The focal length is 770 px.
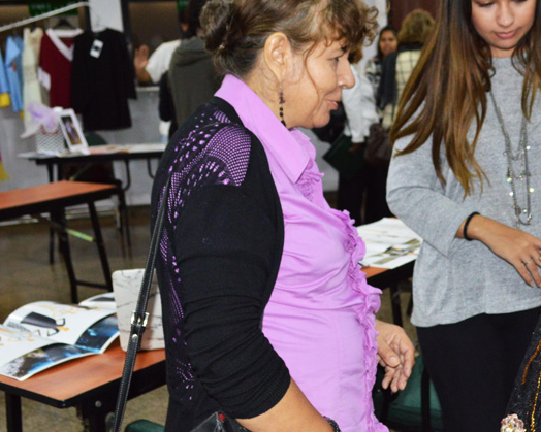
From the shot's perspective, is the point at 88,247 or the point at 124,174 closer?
the point at 88,247

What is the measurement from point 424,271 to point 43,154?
4846 mm

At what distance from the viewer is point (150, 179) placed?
7981 millimetres

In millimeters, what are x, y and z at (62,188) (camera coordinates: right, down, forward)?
(-1172, -157, 4454)

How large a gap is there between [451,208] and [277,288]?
0.58 metres

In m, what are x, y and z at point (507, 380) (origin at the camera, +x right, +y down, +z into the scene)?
(0.47, 0.33, 1.51)

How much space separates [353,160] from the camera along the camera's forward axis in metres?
4.86

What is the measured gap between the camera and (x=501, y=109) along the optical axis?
155 cm

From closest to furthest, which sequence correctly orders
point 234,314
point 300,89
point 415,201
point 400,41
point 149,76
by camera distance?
point 234,314 < point 300,89 < point 415,201 < point 400,41 < point 149,76

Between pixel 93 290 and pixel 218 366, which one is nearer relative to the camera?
pixel 218 366

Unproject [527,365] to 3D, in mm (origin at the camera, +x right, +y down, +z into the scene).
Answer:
(399, 233, 1177)

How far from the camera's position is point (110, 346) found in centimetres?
186

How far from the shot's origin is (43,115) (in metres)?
7.26

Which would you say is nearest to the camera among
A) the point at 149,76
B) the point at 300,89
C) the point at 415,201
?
the point at 300,89

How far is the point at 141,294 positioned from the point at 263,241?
0.23 metres

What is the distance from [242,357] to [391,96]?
13.9 feet

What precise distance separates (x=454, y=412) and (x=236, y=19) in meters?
0.90

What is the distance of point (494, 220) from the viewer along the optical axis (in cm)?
150

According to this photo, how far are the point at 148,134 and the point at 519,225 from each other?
6838 mm

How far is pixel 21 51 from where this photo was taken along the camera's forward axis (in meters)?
7.44

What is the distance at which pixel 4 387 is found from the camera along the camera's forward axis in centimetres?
170

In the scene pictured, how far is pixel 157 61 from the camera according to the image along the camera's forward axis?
6718 mm

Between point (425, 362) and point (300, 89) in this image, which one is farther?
point (425, 362)
